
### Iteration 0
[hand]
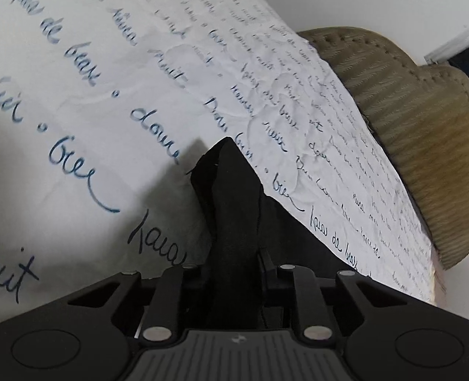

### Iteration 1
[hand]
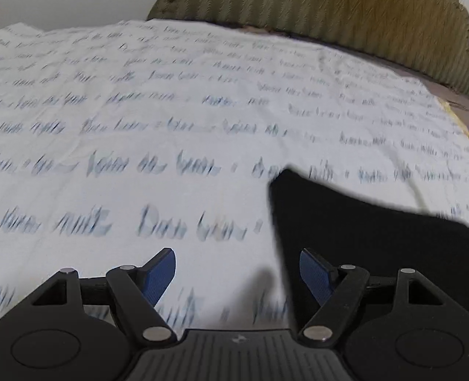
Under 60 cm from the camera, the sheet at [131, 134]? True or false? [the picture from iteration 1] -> true
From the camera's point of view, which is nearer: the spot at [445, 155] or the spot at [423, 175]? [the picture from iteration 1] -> the spot at [423, 175]
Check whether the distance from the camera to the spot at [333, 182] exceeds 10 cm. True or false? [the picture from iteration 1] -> true
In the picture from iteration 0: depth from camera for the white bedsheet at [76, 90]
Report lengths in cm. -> 14.1 cm
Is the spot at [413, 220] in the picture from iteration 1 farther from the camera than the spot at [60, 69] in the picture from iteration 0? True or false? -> true
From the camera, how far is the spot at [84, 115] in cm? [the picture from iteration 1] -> 27.2 cm
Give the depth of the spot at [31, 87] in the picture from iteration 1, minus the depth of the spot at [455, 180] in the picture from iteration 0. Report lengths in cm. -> -80.0 cm
